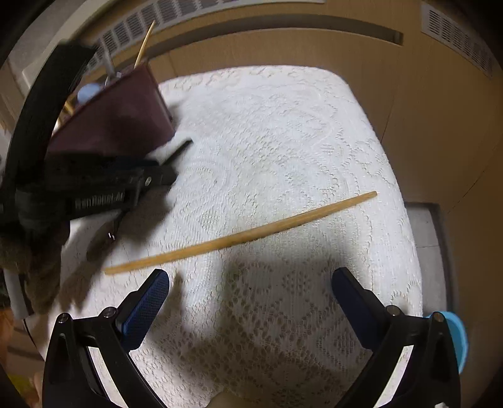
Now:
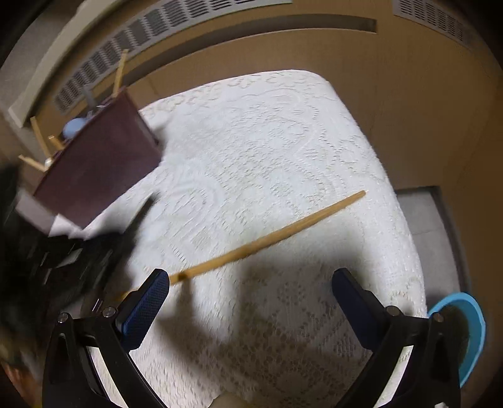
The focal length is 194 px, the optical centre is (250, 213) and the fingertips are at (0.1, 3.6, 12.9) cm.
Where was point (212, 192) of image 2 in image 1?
[224, 173]
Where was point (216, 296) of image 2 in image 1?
[218, 278]
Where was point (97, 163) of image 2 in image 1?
[109, 130]
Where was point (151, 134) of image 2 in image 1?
[166, 109]
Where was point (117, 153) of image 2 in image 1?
[130, 123]
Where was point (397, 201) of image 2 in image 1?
[405, 208]
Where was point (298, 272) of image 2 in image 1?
[305, 262]
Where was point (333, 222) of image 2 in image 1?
[343, 217]
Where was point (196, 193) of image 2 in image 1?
[207, 172]
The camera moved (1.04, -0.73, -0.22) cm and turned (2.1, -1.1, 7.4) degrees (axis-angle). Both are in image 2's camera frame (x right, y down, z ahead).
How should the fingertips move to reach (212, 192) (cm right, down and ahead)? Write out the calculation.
Same point in image 1: (224, 173)
Lens distortion: small
Without the rotation = (224, 173) rotated by (-2.1, 1.1, -7.4) degrees = (223, 184)
Shift in x = 223 − 212 = 11 px
Pixels from centre = 223 − 250 = -27 px
Depth = (focal length × move right − pixels from centre × move ahead) ÷ shift = (194 × 1.04 − (-27) × (-0.22)) ÷ 11 = (201.76 − 5.94) ÷ 11 = 195.82 ÷ 11 = 17.8 cm
Right of the camera = (x − centre x) × depth ÷ focal length = (212 − 250) × 17.8 ÷ 194 = -3.5 cm
Down from the camera = (y − centre y) × depth ÷ focal length = (192 − 213) × 17.8 ÷ 194 = -1.9 cm
From the fingertips = (right, down, depth) − fingertips = (-3.5, -1.9, 17.8) − (0.1, 3.6, 12.9) = (-3.6, -5.5, 4.9) cm
Would closing now pinch that exact spot? no
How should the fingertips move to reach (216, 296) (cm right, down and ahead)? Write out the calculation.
Same point in image 1: (218, 278)
Lens distortion: too large to triangulate
Depth by eye ≈ 12.0 cm
Right of the camera ≈ -2.3 cm
Down from the camera ≈ 5.6 cm
From the fingertips = (right, down, depth) − fingertips = (-2.3, 5.6, 12.0) − (0.1, 3.6, 12.9) = (-2.4, 2.0, -0.9) cm
Would closing now pinch that exact spot? maybe
